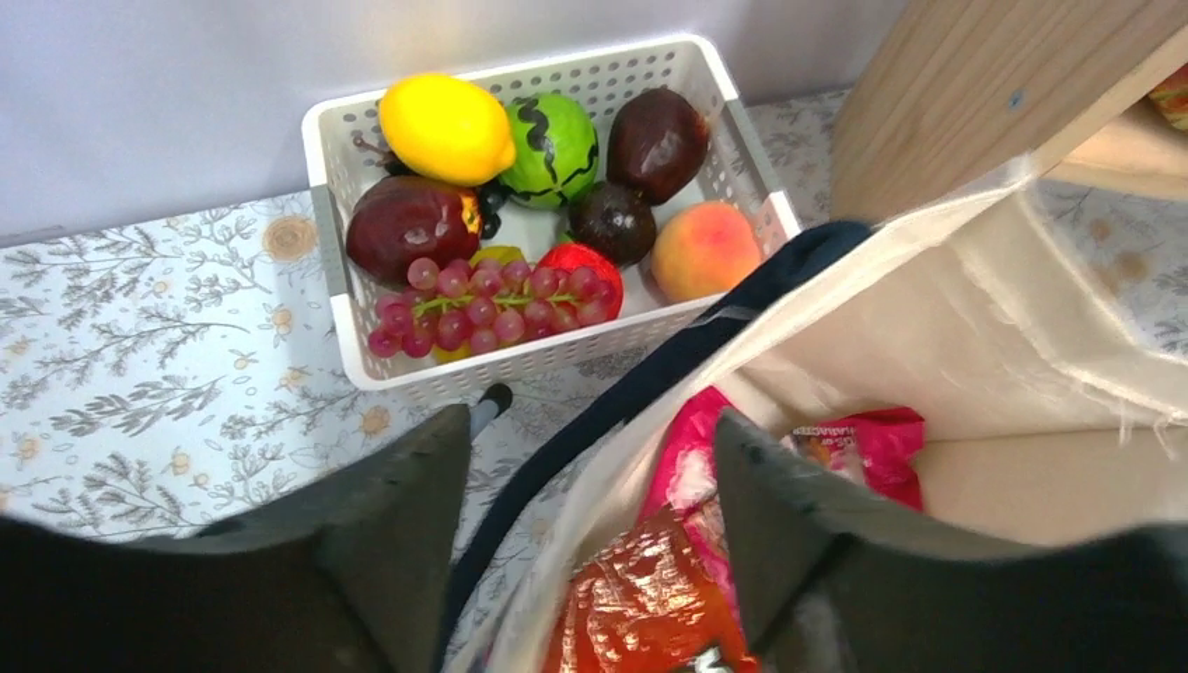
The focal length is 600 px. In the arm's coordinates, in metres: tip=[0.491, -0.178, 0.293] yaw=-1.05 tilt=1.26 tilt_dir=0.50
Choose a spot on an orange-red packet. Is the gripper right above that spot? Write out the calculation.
Orange-red packet: pixel (645, 620)
Going straight down, the gripper lands at: (566, 526)
Error right in the picture ≈ 0.043 m
Error up in the picture ≈ -0.054 m
Picture right, in the arm's axes = (cos(yaw), sin(yaw)) = (cos(-1.05), sin(-1.05)) = (0.498, -0.867)
Picture up, in the arm's axes = (-sin(yaw), cos(yaw)) = (0.867, 0.498)
Move = error right · picture right + error up · picture up = 0.043 · (0.498, -0.867) + (-0.054) · (0.867, 0.498) = (-0.025, -0.064) m
New position = tip + move = (0.491, -0.178) + (-0.025, -0.064) = (0.466, -0.242) m
Length of the move = √((-0.025)² + (-0.064)²) = 0.069 m
Lined up (within 0.02 m)? 0.069 ≥ 0.02, so no
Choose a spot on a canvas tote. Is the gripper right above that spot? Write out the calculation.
Canvas tote: pixel (954, 323)
Going straight down, the gripper lands at: (566, 526)
Error right in the picture ≈ 0.146 m
Error up in the picture ≈ 0.057 m
Picture right, in the arm's axes = (cos(yaw), sin(yaw)) = (cos(-1.05), sin(-1.05)) = (0.498, -0.867)
Picture up, in the arm's axes = (-sin(yaw), cos(yaw)) = (0.867, 0.498)
Move = error right · picture right + error up · picture up = 0.146 · (0.498, -0.867) + 0.057 · (0.867, 0.498) = (0.122, -0.098) m
New position = tip + move = (0.491, -0.178) + (0.122, -0.098) = (0.613, -0.276) m
Length of the move = √(0.122² + (-0.098)²) = 0.156 m
Lined up (within 0.02 m)? 0.156 ≥ 0.02, so no
